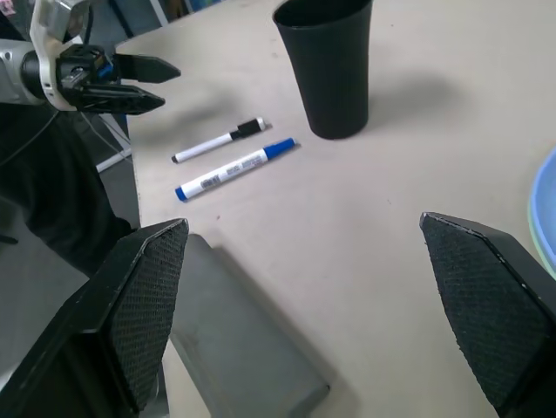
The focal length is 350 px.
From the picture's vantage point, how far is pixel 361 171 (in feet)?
0.962

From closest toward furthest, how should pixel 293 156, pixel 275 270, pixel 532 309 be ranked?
pixel 532 309
pixel 275 270
pixel 293 156

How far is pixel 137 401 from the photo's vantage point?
0.217ft

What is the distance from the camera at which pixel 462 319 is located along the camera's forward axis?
0.267ft

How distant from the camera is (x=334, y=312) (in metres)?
0.225

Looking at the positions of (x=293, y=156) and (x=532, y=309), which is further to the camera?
(x=293, y=156)

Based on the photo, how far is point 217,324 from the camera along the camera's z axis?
0.692 ft

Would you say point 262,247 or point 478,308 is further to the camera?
point 262,247

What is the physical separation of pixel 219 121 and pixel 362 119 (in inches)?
6.77

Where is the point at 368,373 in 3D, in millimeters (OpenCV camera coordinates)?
(52, 94, 196)

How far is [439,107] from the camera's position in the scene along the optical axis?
1.044ft

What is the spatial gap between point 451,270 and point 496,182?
0.659ft

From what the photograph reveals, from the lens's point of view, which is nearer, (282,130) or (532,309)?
(532,309)

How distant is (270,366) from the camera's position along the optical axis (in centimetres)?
18.7

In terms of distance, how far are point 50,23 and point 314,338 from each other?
345mm

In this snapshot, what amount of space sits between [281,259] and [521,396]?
0.204m

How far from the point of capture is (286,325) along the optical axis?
8.96 inches

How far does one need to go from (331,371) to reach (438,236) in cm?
13.9

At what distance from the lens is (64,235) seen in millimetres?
811

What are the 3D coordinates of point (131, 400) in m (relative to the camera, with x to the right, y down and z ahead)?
(-0.028, 0.037, 0.065)

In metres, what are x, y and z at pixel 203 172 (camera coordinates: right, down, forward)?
(-0.076, -0.037, 0.353)

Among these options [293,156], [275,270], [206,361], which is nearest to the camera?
[206,361]

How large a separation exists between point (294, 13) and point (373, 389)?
28.4cm
